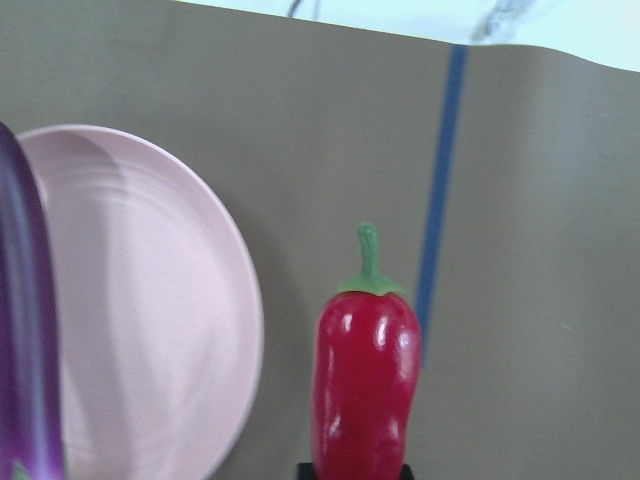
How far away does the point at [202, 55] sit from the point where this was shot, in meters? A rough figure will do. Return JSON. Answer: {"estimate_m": 0.31}
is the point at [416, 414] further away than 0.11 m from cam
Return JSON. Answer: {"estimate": true}
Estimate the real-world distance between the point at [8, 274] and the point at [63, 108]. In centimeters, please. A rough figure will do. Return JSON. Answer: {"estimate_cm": 12}
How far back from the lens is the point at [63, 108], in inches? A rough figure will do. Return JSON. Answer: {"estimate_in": 12}
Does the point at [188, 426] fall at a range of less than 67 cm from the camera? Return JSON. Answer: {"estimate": true}
